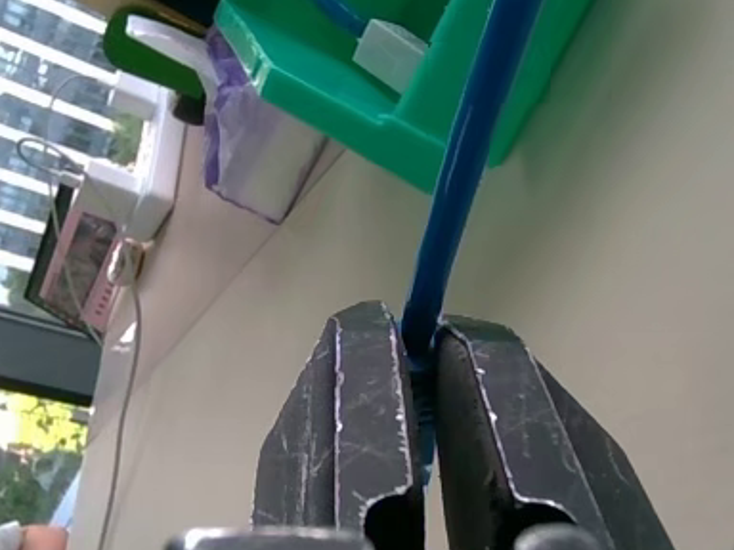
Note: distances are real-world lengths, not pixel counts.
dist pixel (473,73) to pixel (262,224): 35.0 cm.
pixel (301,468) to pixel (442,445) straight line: 2.5 cm.
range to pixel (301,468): 6.6 cm.
